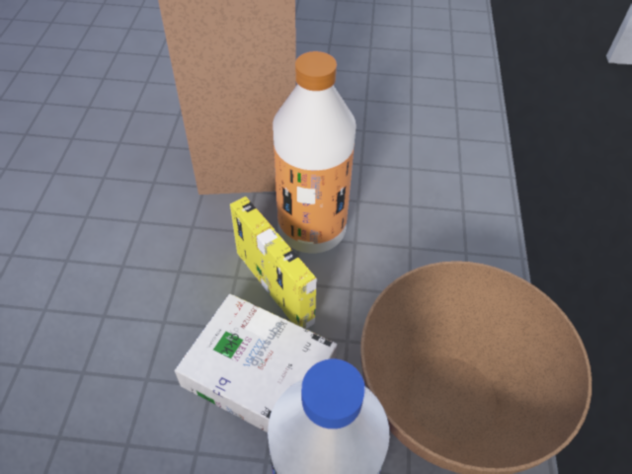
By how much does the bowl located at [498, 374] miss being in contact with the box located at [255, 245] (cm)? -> 5.1
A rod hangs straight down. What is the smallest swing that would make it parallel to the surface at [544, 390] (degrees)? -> 32
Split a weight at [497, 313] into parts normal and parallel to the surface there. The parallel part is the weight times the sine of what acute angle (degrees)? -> 62
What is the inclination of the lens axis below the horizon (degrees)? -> 52
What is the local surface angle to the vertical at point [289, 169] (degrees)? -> 0
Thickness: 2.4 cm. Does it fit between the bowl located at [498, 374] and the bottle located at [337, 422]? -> Nope
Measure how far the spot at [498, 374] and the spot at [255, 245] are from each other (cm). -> 22.4
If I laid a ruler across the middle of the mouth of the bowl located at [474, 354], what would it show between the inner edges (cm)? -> 15.3
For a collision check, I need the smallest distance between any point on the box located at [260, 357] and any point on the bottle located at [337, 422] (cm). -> 0.8
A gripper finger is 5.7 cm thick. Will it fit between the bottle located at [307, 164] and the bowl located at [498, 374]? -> Yep
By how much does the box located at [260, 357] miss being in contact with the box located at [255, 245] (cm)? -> 0.9
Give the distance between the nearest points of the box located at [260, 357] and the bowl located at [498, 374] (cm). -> 3.2
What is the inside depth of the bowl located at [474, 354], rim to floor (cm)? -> 7.7
